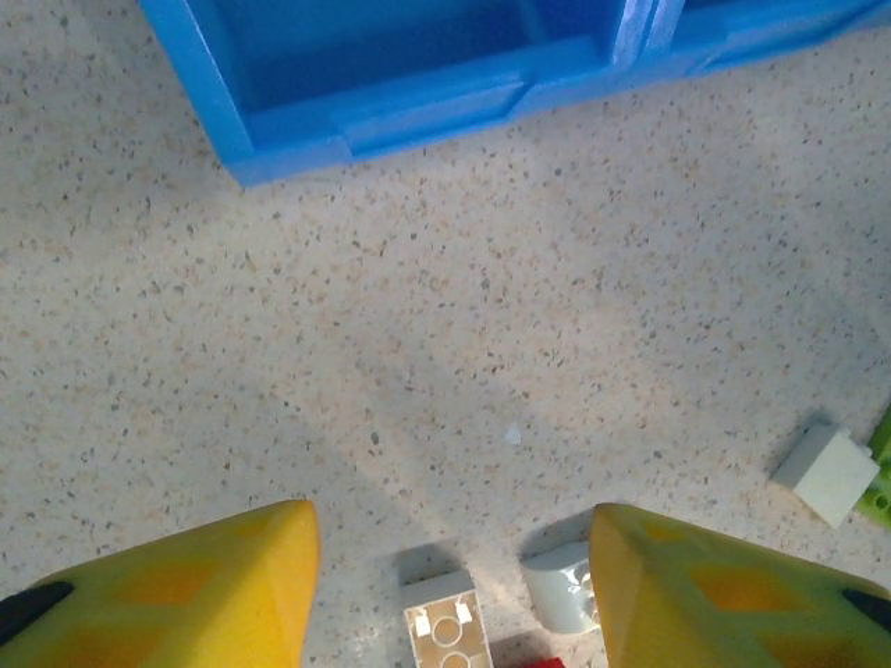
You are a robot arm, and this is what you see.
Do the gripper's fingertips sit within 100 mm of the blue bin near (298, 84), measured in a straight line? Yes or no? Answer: No.
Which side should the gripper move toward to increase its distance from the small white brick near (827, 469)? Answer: Left.
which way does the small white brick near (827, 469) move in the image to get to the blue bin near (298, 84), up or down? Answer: Up.
